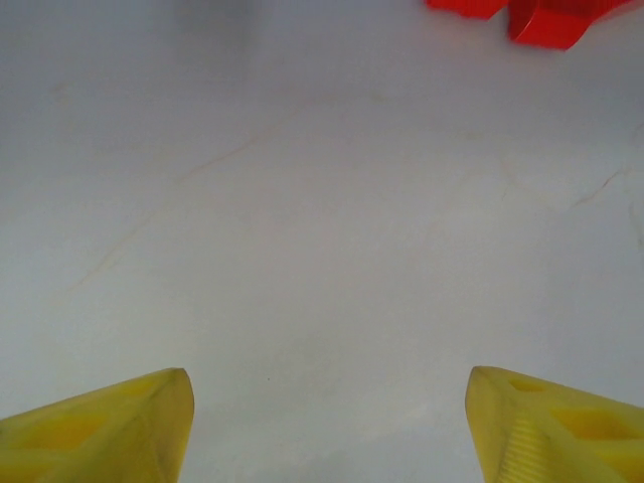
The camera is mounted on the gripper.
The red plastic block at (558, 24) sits 16.7 cm from the camera.
